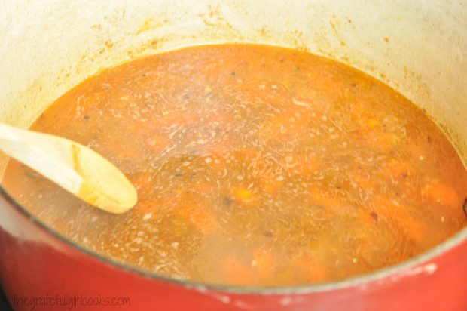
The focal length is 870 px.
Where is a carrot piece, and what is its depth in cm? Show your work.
Pixel: (399, 217)
Opposite edges: (376, 200), (422, 235)
Apparent size = sqrt((422 - 376)**2 + (235 - 200)**2) = 58 px
Real size ~ 3.2 cm
Distance from the camera = focal length * real size / apparent size = 870 * 3.2 / 58 = 48.0 cm
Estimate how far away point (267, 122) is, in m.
0.522
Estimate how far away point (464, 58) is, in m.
0.517
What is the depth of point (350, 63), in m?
0.582
